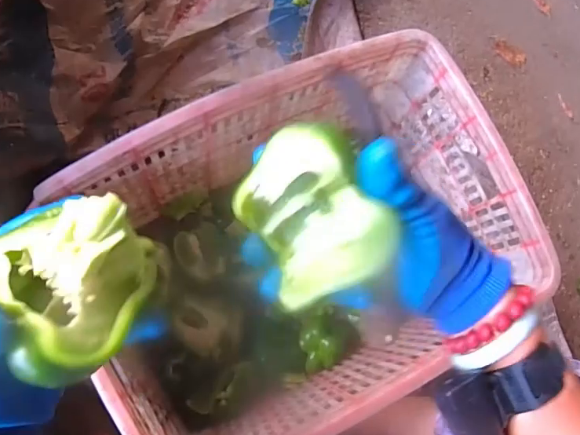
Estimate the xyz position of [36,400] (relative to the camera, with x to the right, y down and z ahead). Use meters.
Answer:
(-0.148, 0.102, 0.239)

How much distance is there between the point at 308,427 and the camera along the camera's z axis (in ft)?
1.467

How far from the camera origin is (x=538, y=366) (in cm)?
27.2

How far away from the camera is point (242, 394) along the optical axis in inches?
25.35

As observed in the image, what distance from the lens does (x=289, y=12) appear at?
2.759 feet

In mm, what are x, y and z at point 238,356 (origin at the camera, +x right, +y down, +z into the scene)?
(-73, 195, 661)

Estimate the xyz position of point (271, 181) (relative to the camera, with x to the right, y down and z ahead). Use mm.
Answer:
(-10, -20, 273)

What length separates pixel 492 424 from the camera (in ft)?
0.923

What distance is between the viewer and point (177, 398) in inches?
24.99

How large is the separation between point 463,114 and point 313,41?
1.188ft

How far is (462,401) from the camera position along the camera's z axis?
0.908ft

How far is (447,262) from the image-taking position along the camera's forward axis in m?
0.278

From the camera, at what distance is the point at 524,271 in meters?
0.561
